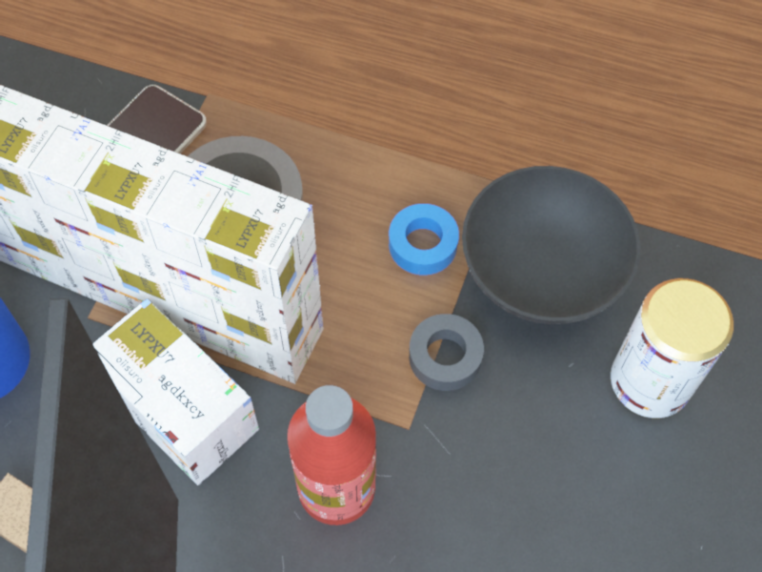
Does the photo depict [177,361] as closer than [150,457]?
No

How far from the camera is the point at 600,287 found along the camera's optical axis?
3.017 ft

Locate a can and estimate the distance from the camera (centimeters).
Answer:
[671, 347], 77.9 centimeters

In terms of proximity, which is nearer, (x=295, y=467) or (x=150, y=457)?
(x=150, y=457)

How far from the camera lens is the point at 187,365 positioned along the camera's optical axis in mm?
822

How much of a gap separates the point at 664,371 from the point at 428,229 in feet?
0.833

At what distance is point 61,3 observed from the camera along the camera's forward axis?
6.739ft

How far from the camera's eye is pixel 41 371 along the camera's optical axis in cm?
89.9

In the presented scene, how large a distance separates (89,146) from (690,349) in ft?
1.451

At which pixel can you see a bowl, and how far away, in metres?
(551, 244), 0.949 metres

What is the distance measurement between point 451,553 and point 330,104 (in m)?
1.244

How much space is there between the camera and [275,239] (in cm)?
72.6

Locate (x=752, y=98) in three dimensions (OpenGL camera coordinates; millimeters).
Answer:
(663, 333, -1966)

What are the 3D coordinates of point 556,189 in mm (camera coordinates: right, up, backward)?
(151, 83, -947)

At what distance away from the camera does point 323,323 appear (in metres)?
0.918

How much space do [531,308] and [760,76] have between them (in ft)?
4.176

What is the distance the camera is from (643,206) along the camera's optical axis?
186.2cm

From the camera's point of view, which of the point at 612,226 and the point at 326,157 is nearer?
the point at 612,226

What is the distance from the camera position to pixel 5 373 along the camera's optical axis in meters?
0.867
